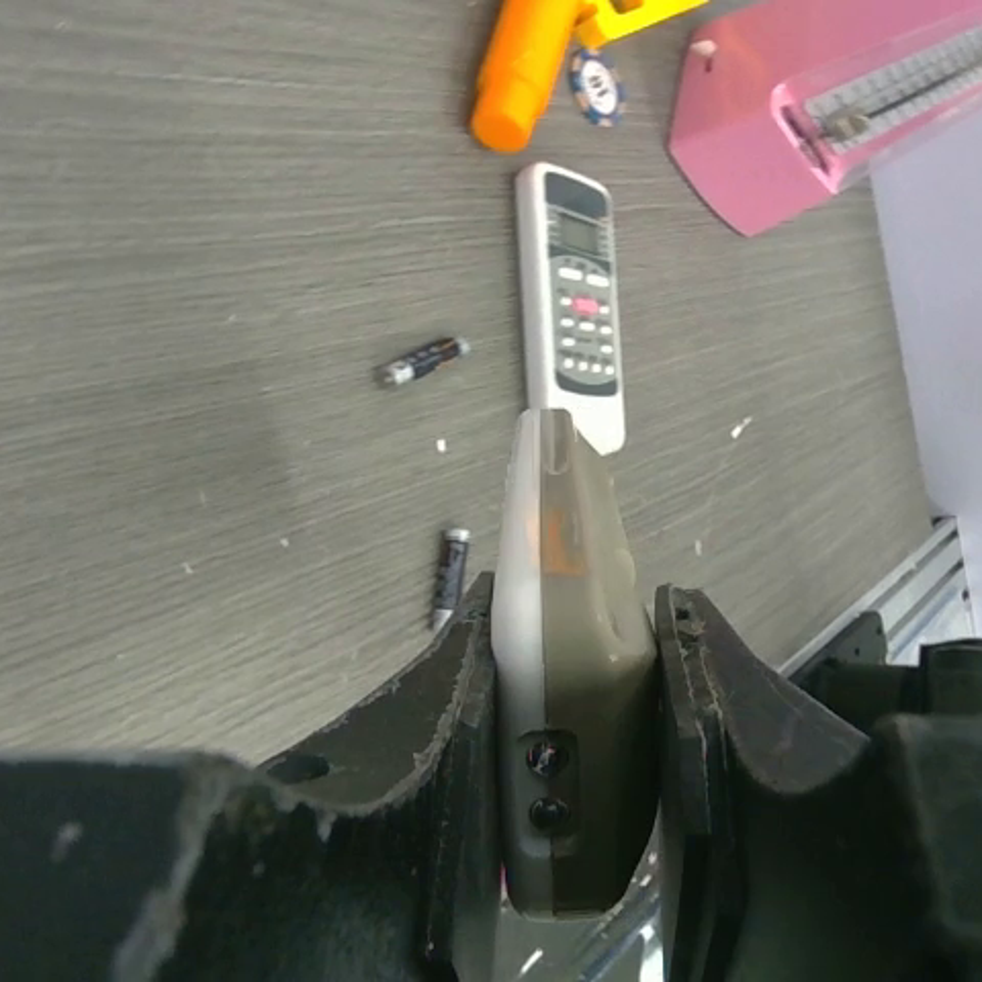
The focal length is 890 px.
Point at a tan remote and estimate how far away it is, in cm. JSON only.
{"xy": [561, 541], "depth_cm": 12.4}
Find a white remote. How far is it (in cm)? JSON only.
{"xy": [575, 305], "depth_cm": 41.0}
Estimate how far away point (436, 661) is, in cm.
10.6
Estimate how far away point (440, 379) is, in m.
0.37
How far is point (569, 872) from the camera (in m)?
0.11
